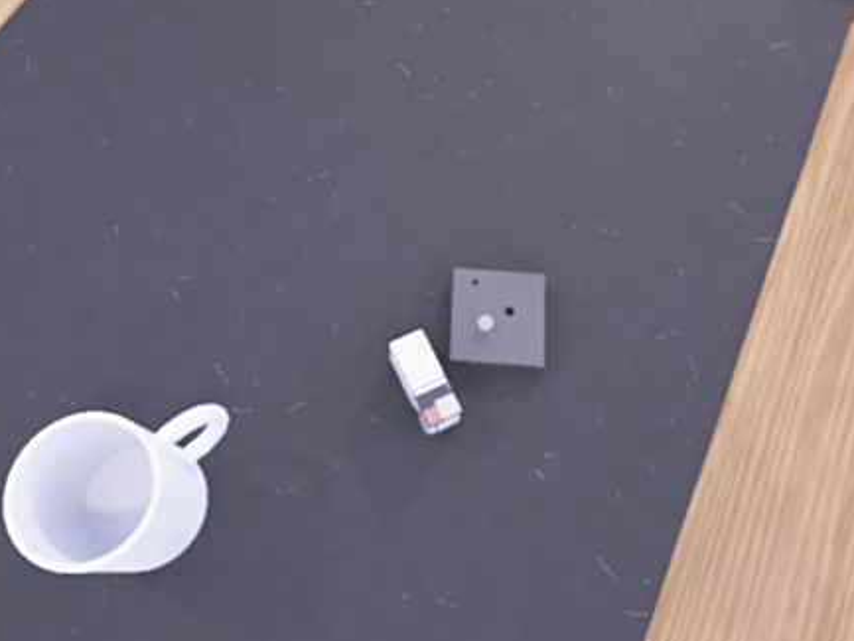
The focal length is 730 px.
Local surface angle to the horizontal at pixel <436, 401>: 0°
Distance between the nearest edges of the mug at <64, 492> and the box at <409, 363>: 110 mm
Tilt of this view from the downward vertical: 18°
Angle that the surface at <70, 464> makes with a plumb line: 0°
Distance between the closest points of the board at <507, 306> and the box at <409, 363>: 11 mm
